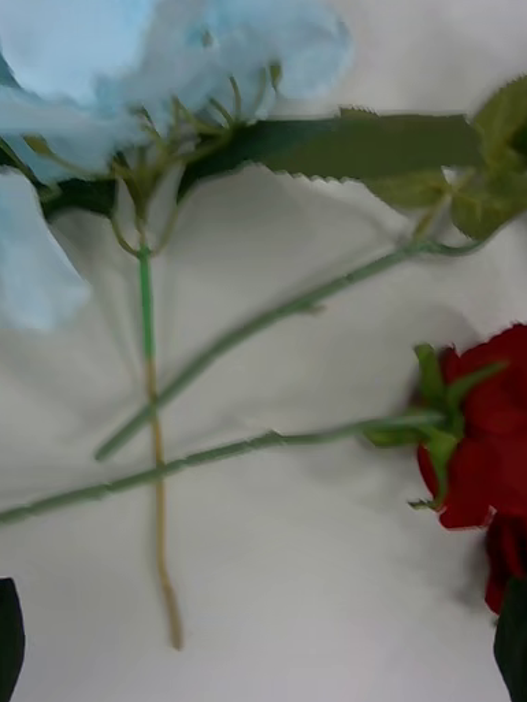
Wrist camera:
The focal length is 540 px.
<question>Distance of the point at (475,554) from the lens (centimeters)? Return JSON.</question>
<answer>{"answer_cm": 32.8}</answer>
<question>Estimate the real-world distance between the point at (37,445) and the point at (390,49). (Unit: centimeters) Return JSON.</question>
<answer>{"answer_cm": 22.1}</answer>
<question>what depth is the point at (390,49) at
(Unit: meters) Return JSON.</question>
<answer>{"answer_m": 0.219}</answer>
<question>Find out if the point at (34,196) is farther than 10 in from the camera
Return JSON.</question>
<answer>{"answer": false}</answer>
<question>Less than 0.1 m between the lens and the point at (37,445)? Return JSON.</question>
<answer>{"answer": false}</answer>
